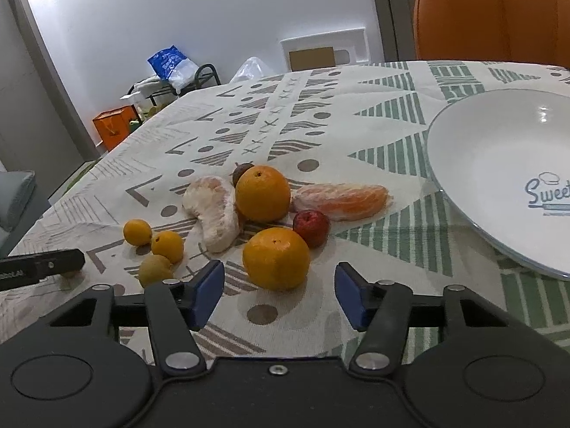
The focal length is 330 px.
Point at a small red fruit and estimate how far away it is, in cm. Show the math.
Pixel: (311, 228)
Edges: (299, 211), (326, 241)
Span in pixels = sqrt((326 - 299)^2 + (241 - 211)^2) = 40 px
Actual span: about 2.6 cm
Distance from the camera = focal length * actual span / span in pixels = 330 * 2.6 / 40 = 21.4 cm
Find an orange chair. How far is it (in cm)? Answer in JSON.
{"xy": [503, 14], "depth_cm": 51.0}
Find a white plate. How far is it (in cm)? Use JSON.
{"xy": [486, 146], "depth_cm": 22.2}
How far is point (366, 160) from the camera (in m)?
0.264
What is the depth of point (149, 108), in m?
2.033
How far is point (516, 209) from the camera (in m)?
0.175
